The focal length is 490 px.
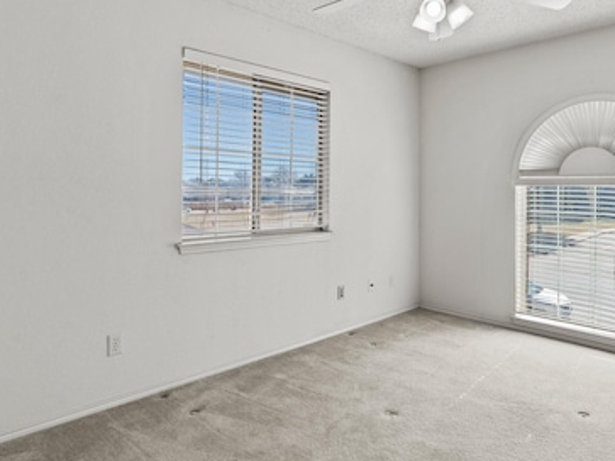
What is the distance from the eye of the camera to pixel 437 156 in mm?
4809

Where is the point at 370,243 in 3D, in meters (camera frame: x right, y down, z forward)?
(0.60, 0.11, 4.55)

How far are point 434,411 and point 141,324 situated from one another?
5.93ft

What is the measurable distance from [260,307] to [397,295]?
1.65 metres

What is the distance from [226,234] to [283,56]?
56.2 inches

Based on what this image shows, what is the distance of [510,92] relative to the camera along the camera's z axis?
4.12m

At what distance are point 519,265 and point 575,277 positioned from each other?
0.49m

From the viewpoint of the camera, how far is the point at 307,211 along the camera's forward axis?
4.12 m

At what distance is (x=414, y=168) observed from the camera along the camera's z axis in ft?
16.2

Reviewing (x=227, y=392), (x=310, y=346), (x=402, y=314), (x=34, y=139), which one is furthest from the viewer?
(x=402, y=314)

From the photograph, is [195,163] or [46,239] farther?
[195,163]

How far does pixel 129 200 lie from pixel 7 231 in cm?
61

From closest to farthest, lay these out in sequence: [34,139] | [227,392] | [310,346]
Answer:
1. [34,139]
2. [227,392]
3. [310,346]

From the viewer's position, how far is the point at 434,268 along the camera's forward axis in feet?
16.2

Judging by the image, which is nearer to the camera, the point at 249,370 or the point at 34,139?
the point at 34,139

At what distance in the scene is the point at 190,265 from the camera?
3397 millimetres

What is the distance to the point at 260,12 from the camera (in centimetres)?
357

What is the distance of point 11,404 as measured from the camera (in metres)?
2.79

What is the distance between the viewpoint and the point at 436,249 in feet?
16.1

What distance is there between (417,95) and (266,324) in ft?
9.01

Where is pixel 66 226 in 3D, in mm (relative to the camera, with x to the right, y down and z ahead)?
(-1263, -41, 2884)

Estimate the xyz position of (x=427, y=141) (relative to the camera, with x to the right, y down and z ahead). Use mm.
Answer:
(1253, -922, 4892)

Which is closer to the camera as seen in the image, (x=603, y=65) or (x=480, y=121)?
(x=603, y=65)
